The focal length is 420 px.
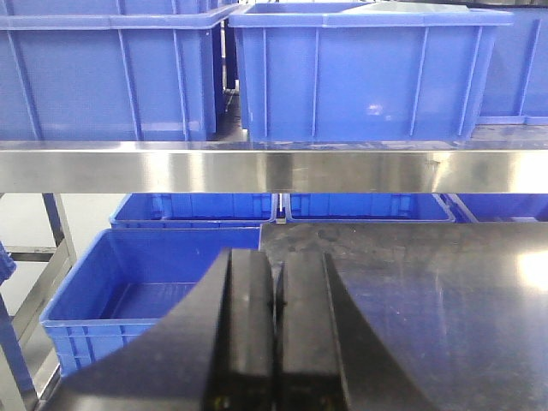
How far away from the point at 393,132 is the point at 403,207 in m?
0.737

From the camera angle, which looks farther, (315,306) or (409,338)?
(409,338)

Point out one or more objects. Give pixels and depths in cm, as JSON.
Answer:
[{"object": "crates", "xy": [360, 73], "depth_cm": 53.9}]

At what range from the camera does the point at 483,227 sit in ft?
1.876

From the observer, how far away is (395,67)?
0.535 m

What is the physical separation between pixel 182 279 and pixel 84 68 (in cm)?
75.6

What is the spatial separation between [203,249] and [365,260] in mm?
670

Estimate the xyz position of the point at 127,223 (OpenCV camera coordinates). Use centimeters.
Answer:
(-37.7, 10.3, 116.4)

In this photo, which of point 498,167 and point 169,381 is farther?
point 498,167

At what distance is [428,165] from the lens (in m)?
0.531

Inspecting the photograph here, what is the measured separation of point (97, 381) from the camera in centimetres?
6.2

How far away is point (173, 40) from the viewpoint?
1.689 ft

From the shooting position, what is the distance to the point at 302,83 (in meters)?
0.552

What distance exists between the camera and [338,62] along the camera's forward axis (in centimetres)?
53.5

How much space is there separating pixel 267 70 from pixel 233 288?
0.486 meters

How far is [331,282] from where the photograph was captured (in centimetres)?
10.1

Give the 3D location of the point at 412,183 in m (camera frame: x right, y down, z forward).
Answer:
(0.191, -0.004, 0.547)
